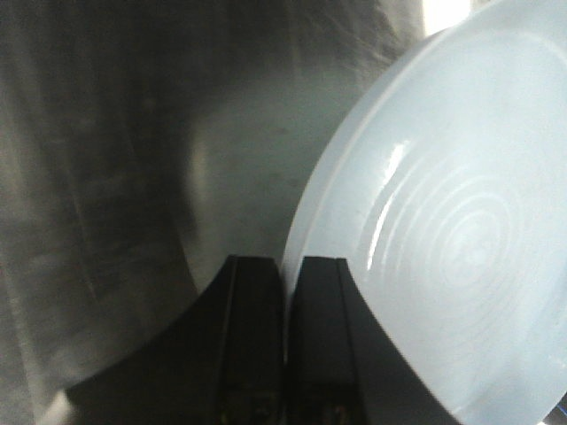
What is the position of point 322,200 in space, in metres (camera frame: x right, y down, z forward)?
(0.013, 0.002, 0.116)

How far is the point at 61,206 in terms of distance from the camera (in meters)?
0.157

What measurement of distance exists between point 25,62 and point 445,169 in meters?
0.143

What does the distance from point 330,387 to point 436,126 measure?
90 mm

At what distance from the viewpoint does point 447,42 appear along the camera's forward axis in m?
0.129

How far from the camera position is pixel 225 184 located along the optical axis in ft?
0.593

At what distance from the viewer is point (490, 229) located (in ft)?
0.501

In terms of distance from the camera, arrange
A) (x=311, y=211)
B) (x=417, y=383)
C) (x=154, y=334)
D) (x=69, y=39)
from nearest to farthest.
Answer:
(x=417, y=383), (x=311, y=211), (x=69, y=39), (x=154, y=334)

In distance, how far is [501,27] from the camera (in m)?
0.130

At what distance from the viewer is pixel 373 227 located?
0.135 meters

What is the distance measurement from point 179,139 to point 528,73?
0.407 feet

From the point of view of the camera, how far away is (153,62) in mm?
167

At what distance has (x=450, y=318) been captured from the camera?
0.154 metres

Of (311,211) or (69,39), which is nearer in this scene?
(311,211)

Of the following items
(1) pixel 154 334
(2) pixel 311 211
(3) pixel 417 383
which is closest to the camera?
(3) pixel 417 383

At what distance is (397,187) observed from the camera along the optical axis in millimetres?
134

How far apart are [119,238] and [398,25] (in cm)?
15.8

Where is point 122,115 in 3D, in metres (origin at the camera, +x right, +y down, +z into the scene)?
(-0.056, -0.029, 0.164)

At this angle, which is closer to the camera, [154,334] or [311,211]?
[311,211]

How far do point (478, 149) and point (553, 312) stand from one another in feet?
0.302

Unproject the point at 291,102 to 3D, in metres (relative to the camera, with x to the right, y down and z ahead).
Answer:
(0.008, -0.039, 0.189)

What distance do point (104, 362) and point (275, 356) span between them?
116 millimetres
